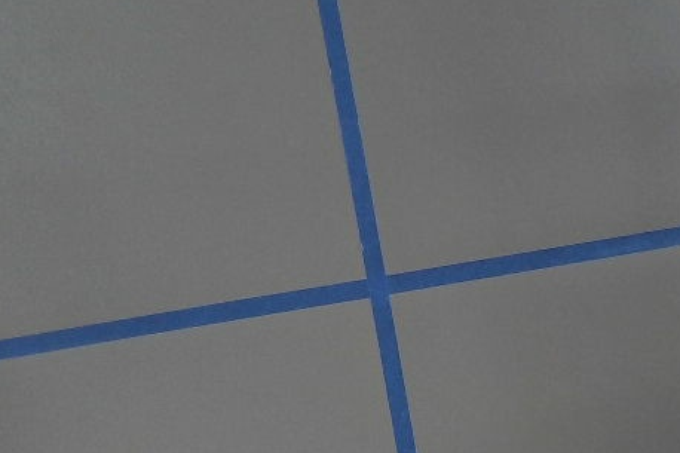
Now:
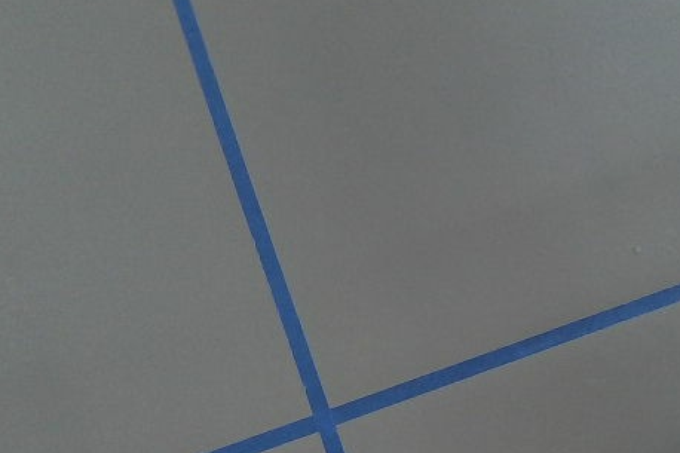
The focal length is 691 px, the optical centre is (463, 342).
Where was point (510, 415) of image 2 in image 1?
[578, 317]
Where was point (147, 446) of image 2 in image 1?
[183, 279]
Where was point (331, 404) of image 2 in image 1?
[388, 271]
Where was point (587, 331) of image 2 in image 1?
[679, 242]
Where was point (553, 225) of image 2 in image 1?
[666, 115]
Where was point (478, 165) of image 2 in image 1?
[597, 30]
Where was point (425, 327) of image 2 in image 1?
[504, 204]
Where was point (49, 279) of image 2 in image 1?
[96, 74]
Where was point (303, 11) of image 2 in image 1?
out of view
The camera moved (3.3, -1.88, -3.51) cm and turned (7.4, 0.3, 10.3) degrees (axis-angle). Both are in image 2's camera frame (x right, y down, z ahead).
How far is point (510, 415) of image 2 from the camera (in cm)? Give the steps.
In image 1: (578, 317)
Lens distortion: small
Without the rotation = (578, 317) rotated by (-7.4, -0.3, -10.3) degrees = (576, 386)
Parallax in x = 576 - 510 = 66 px
Pixels from centre = 576 - 463 = 113 px
Depth = (focal length * move right - pixels from centre * move ahead) / parallax = (691 * 3.3 - 113 * (-3.51)) / 66 = (2280.3 - (-396.63)) / 66 = 2676.93 / 66 = 40.6 cm
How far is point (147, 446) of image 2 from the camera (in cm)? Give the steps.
In image 1: (183, 279)
Lens distortion: small
Without the rotation = (183, 279) rotated by (-7.4, -0.3, -10.3) degrees = (180, 419)
Parallax in x = 180 - 147 = 33 px
Pixels from centre = 180 - 463 = -283 px
Depth = (focal length * move right - pixels from centre * move ahead) / parallax = (691 * 3.3 - (-283) * (-3.51)) / 33 = (2280.3 - 993.33) / 33 = 1286.97 / 33 = 39.0 cm
